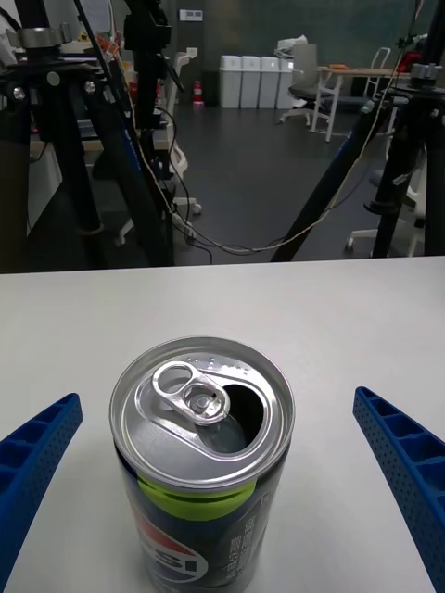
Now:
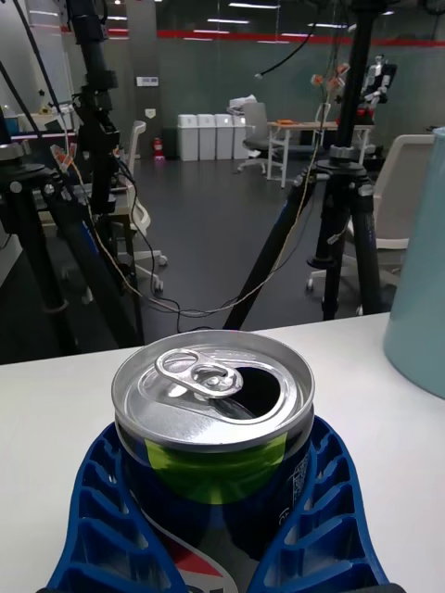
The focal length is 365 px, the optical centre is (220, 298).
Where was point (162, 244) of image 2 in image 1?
[198, 191]
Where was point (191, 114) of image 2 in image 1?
[235, 55]
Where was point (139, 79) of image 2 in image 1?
[182, 12]
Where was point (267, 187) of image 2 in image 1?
[311, 140]
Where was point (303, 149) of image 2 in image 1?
[353, 101]
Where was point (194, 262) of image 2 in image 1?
[229, 213]
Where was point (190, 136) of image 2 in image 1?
[232, 81]
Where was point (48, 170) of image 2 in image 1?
[89, 65]
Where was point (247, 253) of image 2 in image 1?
[284, 207]
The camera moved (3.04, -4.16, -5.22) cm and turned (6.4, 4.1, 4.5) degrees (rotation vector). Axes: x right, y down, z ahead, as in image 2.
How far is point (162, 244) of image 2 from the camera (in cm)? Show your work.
In image 1: (198, 191)
Lens distortion: small
With the camera's turn undone = (198, 191) rotated by (-6.4, -4.1, -4.5) degrees = (166, 236)
Parallax in y = 236 - 244 = -8 px, too small to triangulate
Estimated depth ≈ 290.5 cm
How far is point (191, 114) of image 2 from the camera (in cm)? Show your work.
In image 1: (235, 55)
Lens distortion: small
With the camera's turn undone = (235, 55) rotated by (-6.4, -4.1, -4.5) degrees = (192, 110)
Parallax in y = 110 - 114 = -4 px, too small to triangulate
Estimated depth ≈ 604.4 cm
